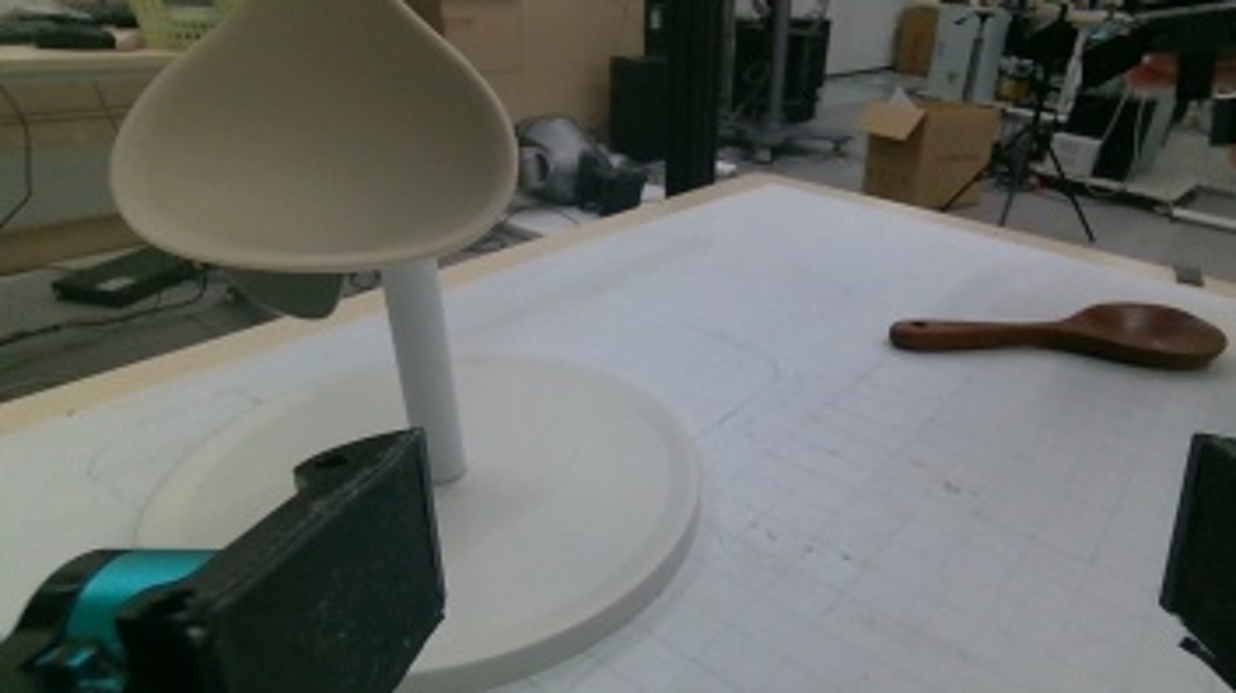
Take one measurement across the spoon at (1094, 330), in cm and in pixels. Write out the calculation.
Actual size ≈ 19.4 cm
Opposite edges: (909, 319), (1223, 339)
Size in pixels = √((1223 − 909)² + (339 − 319)²) = 315 px
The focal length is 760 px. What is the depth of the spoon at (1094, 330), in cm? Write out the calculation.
Distance from the camera = focal length × actual size / size in pixels = 760 × 19.4 / 315 = 46.8 cm
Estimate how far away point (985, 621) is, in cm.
27.1
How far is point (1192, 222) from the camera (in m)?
3.09
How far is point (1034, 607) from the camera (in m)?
0.28
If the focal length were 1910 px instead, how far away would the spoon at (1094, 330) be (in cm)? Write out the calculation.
Distance from the camera = focal length × actual size / size in pixels = 1910 × 19.4 / 315 = 117.6 cm
